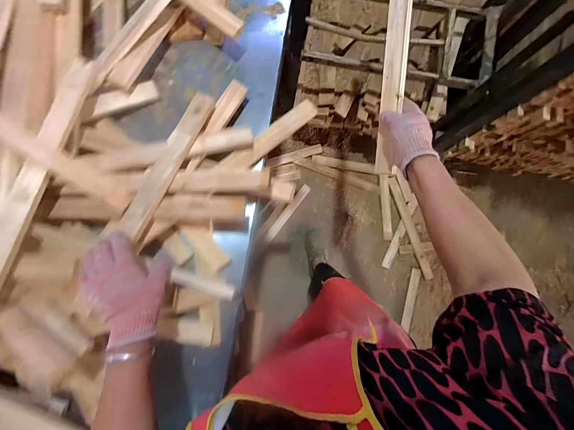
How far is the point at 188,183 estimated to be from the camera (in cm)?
55.6

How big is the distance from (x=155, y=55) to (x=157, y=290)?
54.6 centimetres

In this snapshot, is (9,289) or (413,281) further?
(413,281)

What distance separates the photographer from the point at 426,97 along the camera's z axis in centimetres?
106.6

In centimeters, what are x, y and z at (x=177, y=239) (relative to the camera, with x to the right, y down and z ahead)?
(-23.7, 5.4, 60.9)

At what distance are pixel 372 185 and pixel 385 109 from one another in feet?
2.964

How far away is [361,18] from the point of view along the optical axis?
3.883 feet

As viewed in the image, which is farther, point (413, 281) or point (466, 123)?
point (413, 281)

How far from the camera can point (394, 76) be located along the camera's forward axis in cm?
54.1

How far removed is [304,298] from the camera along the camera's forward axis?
51.95 inches

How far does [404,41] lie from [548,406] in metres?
0.575

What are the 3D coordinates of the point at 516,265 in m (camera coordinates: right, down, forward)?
(0.286, 0.063, 0.350)

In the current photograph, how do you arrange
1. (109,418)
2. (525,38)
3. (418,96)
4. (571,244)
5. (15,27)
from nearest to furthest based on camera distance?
(109,418) < (15,27) < (525,38) < (418,96) < (571,244)

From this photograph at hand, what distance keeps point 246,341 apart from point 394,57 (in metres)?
1.193

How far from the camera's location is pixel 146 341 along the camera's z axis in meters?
0.424

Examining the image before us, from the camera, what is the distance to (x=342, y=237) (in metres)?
1.403

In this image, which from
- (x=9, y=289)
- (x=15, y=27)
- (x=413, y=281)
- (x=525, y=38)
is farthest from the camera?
(x=413, y=281)

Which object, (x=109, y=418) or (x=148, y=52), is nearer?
(x=109, y=418)

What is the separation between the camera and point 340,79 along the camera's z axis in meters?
1.123

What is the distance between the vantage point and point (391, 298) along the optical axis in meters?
1.378

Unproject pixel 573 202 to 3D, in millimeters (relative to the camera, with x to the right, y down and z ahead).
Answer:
(1506, -64, 1477)

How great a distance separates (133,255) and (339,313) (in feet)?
1.575

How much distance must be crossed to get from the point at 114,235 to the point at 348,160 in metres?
1.184
